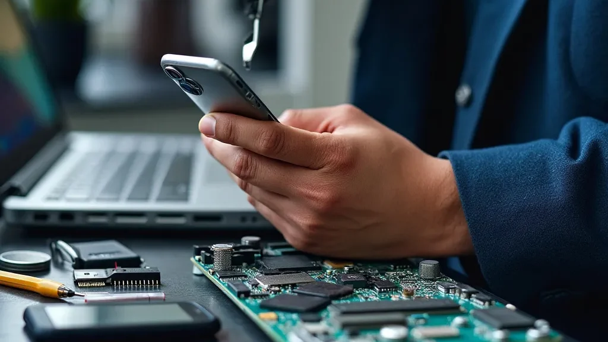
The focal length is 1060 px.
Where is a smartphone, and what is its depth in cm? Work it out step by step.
Location: (120, 322)
Endpoints: (27, 322), (218, 322)
Size in pixels = 218 - 27 = 191 px
Real size ≈ 12.1 cm
Depth = focal length · real size / size in pixels = 1060 · 12.1 / 191 = 67.2 cm
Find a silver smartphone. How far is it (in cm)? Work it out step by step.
Location: (214, 86)
Endpoints: (162, 58), (277, 120)
Size in pixels = √((277 - 162)² + (120 - 58)²) = 131 px
Real size ≈ 9.2 cm
Depth = focal length · real size / size in pixels = 1060 · 9.2 / 131 = 74.4 cm
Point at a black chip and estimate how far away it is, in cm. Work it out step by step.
Location: (398, 307)
Endpoints: (330, 308), (459, 306)
Size in pixels = √((459 - 330)² + (308 - 306)²) = 129 px
Real size ≈ 8.4 cm
Depth = focal length · real size / size in pixels = 1060 · 8.4 / 129 = 69.0 cm
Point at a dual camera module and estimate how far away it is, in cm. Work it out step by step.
Location: (183, 81)
Endpoints: (165, 67), (201, 94)
Size in pixels = √((201 - 165)² + (94 - 67)²) = 45 px
Real size ≈ 3.3 cm
Depth = focal length · real size / size in pixels = 1060 · 3.3 / 45 = 77.7 cm
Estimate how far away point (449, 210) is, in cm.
88.1
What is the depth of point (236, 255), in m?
0.81
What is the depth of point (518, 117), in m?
1.11
